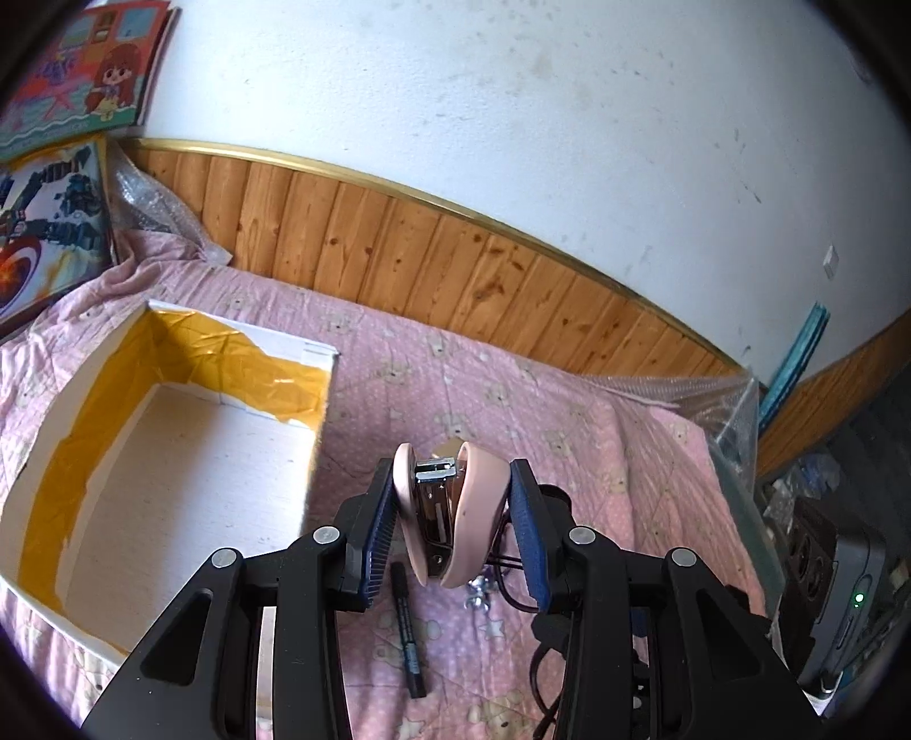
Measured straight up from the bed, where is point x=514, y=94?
roughly 17.8 inches
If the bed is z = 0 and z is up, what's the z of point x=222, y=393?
roughly 0.8 inches
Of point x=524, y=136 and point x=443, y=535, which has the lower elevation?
point x=443, y=535
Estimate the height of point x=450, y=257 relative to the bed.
roughly 5.4 inches
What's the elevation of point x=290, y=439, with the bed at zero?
roughly 0.0 inches
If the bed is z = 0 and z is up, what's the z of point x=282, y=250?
roughly 2.2 inches
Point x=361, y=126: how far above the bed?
roughly 12.2 inches
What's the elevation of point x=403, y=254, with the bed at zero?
roughly 4.5 inches
